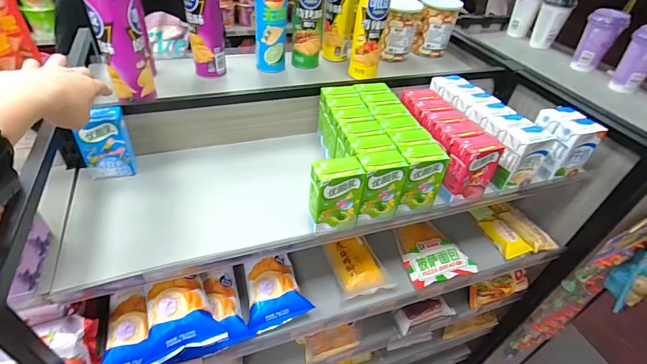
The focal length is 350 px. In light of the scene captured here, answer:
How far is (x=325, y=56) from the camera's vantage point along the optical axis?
2.821 ft

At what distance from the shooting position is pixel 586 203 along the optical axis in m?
0.722

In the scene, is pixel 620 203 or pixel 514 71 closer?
pixel 620 203

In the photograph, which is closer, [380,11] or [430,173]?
[430,173]

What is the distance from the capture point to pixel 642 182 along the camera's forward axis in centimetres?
61.5

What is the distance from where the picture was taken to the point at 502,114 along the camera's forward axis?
0.621m

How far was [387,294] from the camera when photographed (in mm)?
638

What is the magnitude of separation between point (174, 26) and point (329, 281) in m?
0.923

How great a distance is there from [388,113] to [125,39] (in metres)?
0.435

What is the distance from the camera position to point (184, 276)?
0.504 m

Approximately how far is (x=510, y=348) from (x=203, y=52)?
107.3cm

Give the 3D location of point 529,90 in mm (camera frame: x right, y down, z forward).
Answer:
(453, -202, 785)

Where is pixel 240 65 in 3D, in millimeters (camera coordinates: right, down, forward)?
(-193, -269, 803)

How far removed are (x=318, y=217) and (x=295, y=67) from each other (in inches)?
18.56

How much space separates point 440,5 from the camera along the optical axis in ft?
2.864

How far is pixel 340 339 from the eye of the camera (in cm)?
70.8

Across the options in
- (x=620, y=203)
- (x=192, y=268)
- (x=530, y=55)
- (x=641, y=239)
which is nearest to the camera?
(x=192, y=268)

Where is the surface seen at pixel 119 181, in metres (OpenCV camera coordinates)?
(-0.335, -0.001, 0.563)

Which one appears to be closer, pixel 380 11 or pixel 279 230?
pixel 279 230

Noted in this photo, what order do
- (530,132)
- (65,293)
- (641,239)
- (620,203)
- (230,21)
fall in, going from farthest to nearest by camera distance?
(230,21) > (641,239) > (620,203) > (530,132) > (65,293)

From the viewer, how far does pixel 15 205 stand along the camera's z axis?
1.235 feet

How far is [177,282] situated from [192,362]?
0.419 feet

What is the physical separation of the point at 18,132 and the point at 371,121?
1.438ft
